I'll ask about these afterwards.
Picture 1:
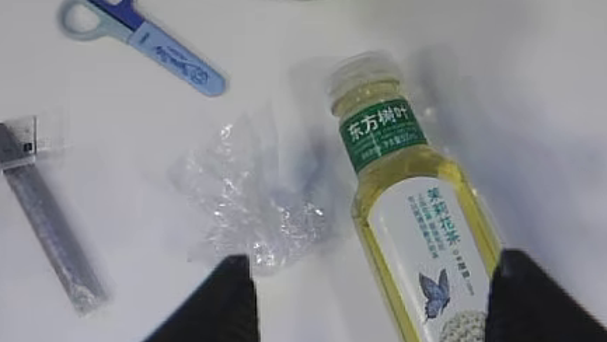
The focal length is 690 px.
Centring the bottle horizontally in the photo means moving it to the left.
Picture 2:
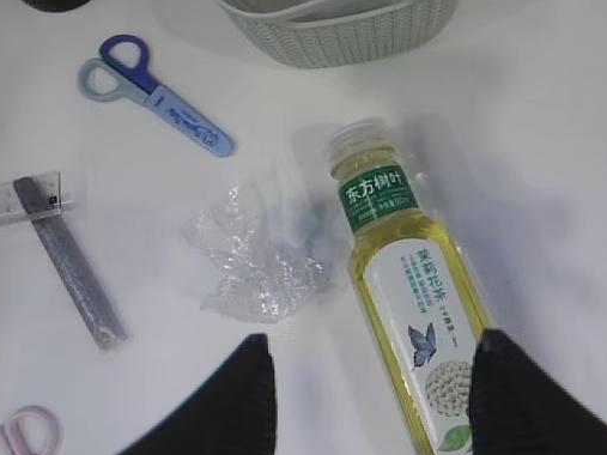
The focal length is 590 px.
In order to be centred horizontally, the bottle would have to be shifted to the left.
